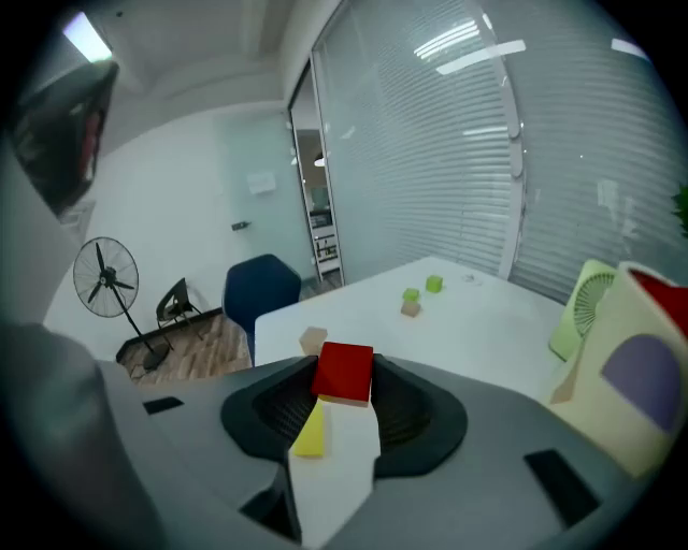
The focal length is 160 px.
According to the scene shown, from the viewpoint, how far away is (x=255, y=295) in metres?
0.832

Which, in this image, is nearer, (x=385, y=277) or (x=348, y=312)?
(x=348, y=312)

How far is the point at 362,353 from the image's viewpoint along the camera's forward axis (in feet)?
0.324

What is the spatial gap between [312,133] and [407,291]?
239.2 cm

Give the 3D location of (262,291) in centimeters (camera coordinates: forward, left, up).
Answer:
(85.6, 47.0, -9.5)

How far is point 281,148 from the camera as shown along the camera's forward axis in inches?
62.34

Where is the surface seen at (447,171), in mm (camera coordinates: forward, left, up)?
(422, -329, 336)

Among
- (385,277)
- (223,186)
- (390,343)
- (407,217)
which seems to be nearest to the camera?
(390,343)

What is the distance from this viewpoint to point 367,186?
2.603ft

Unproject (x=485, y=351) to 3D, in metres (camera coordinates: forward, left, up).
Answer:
(0.196, -0.222, -0.123)

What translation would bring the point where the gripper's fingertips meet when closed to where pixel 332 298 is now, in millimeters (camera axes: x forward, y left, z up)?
(291, 26, -5)

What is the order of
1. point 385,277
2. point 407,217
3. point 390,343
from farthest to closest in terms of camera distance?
1. point 407,217
2. point 385,277
3. point 390,343

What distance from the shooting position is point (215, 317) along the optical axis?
176.8cm

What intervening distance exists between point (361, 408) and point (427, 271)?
0.410m

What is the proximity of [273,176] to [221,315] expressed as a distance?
6.157 feet

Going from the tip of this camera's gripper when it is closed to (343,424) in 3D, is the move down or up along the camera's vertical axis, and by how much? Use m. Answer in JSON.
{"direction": "down", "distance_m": 0.123}

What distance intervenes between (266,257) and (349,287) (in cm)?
68.4

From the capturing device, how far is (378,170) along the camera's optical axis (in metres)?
0.685

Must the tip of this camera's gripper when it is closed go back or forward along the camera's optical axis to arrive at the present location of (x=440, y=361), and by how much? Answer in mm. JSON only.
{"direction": "forward", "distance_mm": 99}

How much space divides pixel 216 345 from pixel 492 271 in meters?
2.135

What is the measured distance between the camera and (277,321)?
34.0 centimetres

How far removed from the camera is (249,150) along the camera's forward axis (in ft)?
4.680

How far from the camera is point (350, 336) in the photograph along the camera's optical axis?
0.279 meters

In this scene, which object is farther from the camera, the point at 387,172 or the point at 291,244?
the point at 291,244

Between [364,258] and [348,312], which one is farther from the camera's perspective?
[364,258]

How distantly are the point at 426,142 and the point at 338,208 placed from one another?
0.776 m

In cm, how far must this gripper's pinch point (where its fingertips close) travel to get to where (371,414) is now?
13.2
